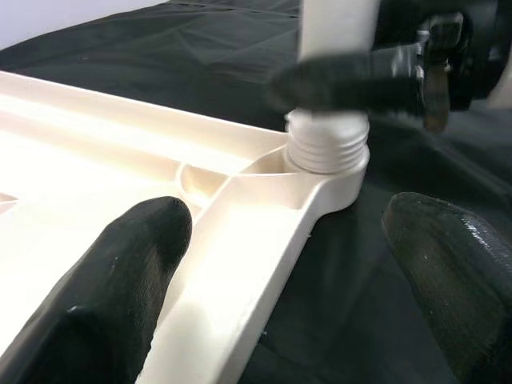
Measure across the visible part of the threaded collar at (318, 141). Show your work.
Actual span: about 4.3 cm
Edge pixels: (287, 140), (366, 145)
Apparent span = sqrt((366 - 287)^2 + (145 - 140)^2) = 79 px
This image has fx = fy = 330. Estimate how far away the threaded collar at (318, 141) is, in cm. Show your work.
Distance = focal length * actual span / apparent span = 330 * 4.3 / 79 = 18.0 cm
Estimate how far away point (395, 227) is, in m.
0.094
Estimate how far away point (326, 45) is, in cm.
14.1
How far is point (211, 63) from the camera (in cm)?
36.7
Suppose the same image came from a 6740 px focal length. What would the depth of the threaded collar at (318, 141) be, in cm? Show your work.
Distance = focal length * actual span / apparent span = 6740 * 4.3 / 79 = 366.9 cm
